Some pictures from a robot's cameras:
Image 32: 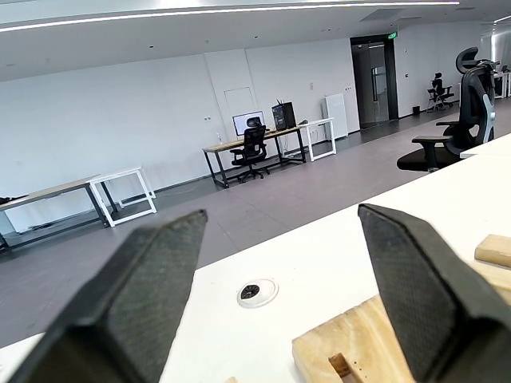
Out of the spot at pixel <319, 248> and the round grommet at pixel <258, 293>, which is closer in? The round grommet at pixel <258, 293>
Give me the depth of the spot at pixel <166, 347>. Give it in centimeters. 7 centimeters
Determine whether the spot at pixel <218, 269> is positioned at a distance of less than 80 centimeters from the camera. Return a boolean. True
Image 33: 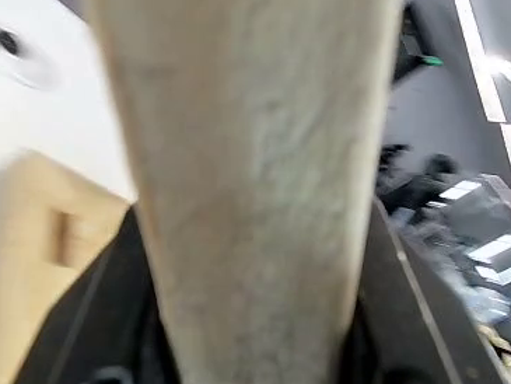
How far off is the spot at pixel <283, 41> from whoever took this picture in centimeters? 4 centimeters
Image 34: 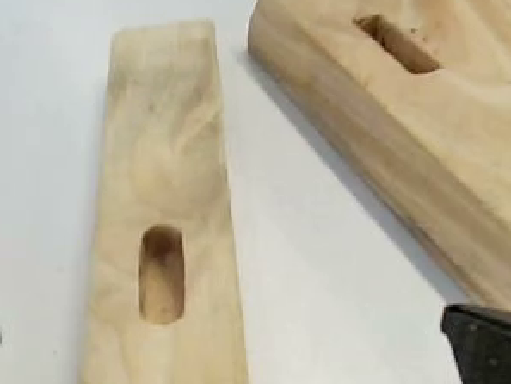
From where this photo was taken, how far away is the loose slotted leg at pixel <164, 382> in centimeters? 11 centimeters
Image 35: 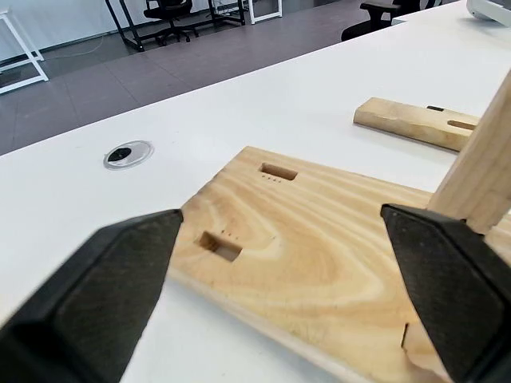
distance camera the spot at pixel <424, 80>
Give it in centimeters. 39 centimeters
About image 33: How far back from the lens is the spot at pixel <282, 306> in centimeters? 6 centimeters
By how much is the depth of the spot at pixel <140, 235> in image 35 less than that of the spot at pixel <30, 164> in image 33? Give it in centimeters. 20 centimeters
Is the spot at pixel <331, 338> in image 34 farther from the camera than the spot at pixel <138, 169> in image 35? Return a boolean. False
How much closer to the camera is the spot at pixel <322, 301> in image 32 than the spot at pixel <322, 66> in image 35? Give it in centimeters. 15 centimeters
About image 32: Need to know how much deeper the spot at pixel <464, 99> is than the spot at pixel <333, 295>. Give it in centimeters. 96 centimeters
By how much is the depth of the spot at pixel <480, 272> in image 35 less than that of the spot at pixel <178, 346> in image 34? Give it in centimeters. 6 centimeters
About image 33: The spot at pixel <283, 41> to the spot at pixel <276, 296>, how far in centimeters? 3 centimeters
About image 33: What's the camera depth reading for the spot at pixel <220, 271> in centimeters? 5 centimeters
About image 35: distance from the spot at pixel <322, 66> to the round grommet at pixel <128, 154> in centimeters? 38 centimeters
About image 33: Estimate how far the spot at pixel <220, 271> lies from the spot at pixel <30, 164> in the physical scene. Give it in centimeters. 27 centimeters
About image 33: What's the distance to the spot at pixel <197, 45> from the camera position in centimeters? 4 centimeters
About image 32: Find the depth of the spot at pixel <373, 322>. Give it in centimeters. 22 centimeters
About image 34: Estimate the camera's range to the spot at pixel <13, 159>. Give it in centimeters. 18 centimeters
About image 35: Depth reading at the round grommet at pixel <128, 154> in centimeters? 31 centimeters
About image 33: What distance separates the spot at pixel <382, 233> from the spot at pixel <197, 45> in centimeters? 4 centimeters
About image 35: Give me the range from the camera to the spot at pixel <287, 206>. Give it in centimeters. 19 centimeters
